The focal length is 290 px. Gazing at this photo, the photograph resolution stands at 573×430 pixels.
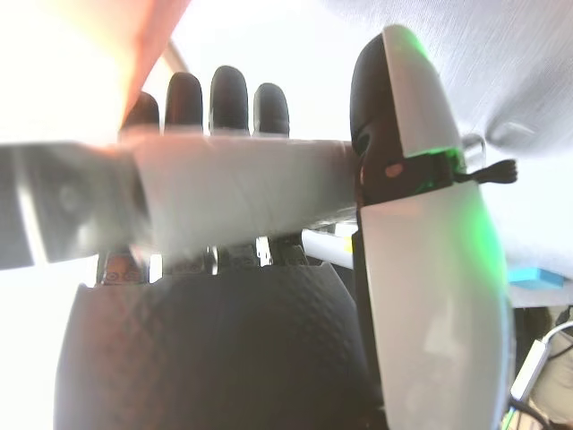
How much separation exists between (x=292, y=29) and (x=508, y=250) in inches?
13.00

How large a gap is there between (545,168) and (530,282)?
24.2 cm

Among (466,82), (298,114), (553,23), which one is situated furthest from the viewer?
(298,114)

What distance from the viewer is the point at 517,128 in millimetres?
162

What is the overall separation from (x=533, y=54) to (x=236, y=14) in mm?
151

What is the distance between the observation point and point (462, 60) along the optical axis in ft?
0.447

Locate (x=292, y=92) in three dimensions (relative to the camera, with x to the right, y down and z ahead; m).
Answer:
(0.003, -0.099, 0.202)

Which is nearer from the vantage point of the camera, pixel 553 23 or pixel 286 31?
pixel 553 23

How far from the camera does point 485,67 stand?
0.443 feet

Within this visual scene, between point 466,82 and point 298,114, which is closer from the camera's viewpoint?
point 466,82

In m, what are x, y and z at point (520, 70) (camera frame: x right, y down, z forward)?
(0.112, -0.077, 0.130)

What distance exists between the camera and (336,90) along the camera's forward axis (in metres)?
0.186

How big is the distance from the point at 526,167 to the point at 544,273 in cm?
23.1

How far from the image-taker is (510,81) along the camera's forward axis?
137mm

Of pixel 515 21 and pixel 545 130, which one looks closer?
pixel 515 21

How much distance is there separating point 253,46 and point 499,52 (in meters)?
0.133

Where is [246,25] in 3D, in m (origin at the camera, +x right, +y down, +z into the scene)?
(-0.024, -0.119, 0.161)

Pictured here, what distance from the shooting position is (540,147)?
168 mm

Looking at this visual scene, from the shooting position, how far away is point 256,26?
16.0cm

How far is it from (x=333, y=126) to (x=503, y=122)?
11.1 cm

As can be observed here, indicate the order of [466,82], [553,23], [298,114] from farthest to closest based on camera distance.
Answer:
[298,114] → [466,82] → [553,23]

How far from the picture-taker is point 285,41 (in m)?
0.163

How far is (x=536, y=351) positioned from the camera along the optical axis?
356 millimetres
